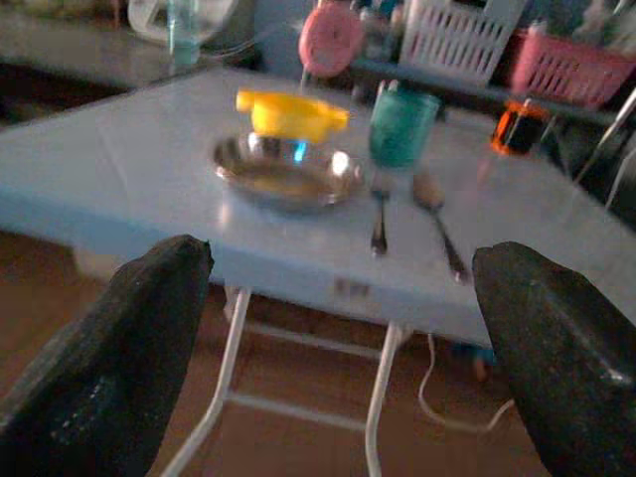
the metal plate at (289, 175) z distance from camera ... 17 in.
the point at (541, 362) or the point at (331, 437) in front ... The point at (541, 362).
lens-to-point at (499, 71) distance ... 37 in.
